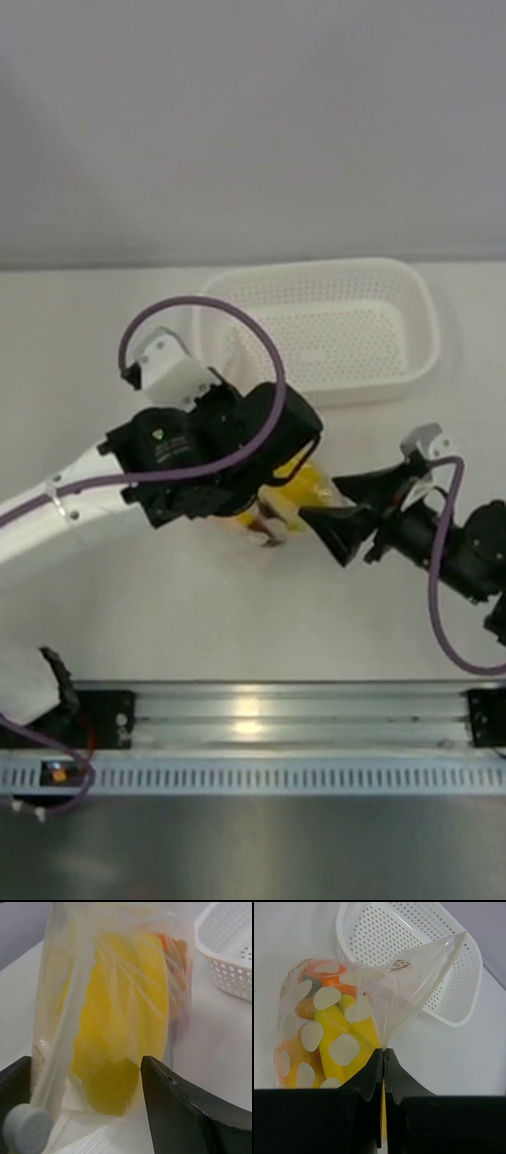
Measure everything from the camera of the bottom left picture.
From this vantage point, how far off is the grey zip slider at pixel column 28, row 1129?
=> about 8.9 centimetres
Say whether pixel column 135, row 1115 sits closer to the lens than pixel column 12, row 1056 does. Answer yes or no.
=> yes
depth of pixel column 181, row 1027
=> about 40.2 centimetres
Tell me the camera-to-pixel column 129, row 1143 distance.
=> about 32.4 centimetres
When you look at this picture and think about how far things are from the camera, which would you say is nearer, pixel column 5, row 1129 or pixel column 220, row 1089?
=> pixel column 5, row 1129
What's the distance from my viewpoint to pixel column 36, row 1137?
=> about 9.2 centimetres
